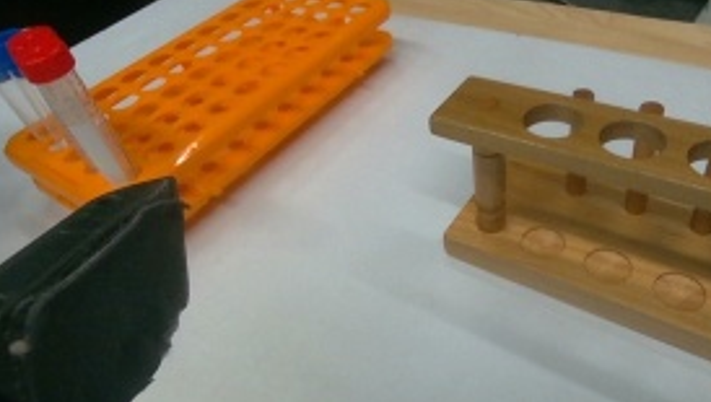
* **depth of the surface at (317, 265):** 0.293 meters.
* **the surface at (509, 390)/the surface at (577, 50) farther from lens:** The surface at (577, 50).
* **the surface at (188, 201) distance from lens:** 0.319 meters.
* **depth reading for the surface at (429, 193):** 0.315 meters.
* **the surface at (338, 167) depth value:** 0.348 meters.
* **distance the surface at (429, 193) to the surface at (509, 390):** 0.123 meters.
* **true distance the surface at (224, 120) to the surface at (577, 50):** 0.251 meters.
